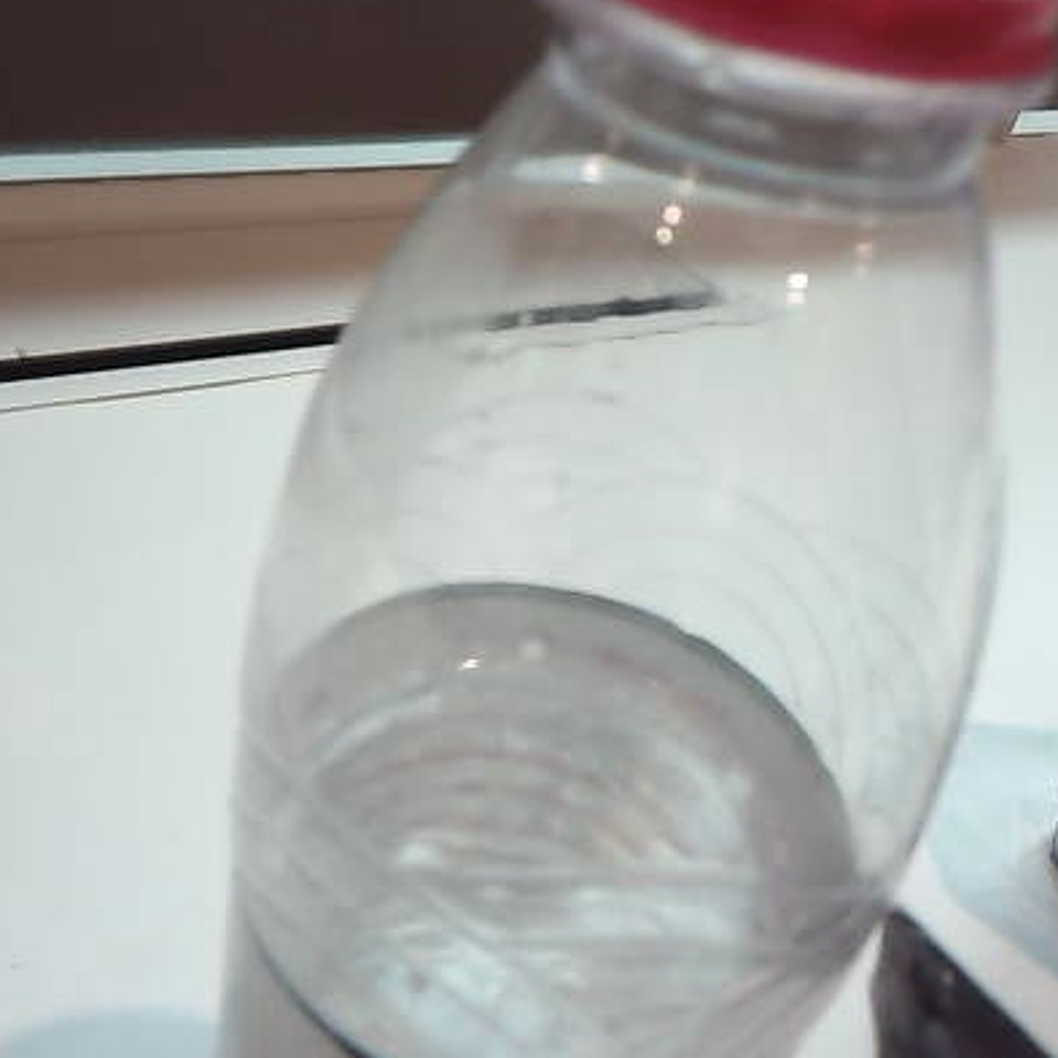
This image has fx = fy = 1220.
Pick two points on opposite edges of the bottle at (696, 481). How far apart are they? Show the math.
True size ≈ 23.7 cm
Edges: (305, 424), (995, 525)
Size in pixels = √((995 − 305)² + (525 − 424)²) = 697 px
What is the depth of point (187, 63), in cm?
49.5
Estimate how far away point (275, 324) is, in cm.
44.7
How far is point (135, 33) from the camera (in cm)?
47.8
